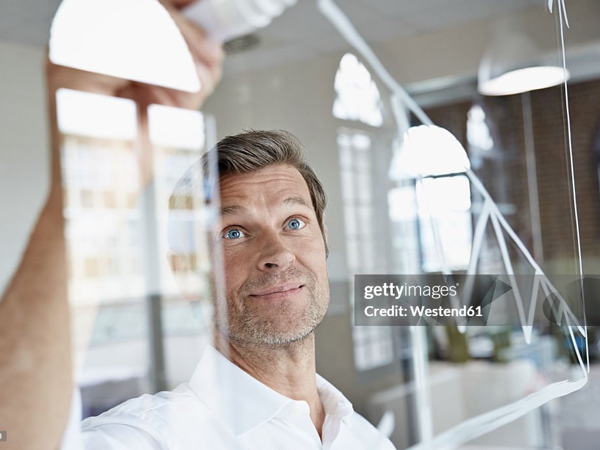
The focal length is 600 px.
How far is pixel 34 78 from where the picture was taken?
801mm

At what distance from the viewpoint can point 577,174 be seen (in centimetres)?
76

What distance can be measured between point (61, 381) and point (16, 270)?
0.52 feet

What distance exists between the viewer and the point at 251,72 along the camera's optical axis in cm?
76

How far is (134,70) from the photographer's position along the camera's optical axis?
0.76 meters

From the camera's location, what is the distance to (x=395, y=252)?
748 millimetres

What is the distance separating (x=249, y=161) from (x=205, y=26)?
0.64 feet

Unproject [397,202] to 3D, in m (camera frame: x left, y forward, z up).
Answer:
(-0.12, 0.75, 0.03)

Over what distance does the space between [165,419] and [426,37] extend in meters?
0.56

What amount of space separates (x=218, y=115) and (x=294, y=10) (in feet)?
0.54

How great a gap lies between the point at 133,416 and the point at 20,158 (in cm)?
39

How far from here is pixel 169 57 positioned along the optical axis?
2.44 ft

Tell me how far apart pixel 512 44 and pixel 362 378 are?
45 cm

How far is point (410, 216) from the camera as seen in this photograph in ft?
2.44

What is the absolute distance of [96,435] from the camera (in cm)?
68

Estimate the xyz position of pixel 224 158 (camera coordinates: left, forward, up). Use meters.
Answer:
(0.09, 0.70, 0.08)

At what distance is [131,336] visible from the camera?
768 mm

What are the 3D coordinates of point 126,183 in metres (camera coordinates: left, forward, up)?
(0.22, 0.77, 0.05)
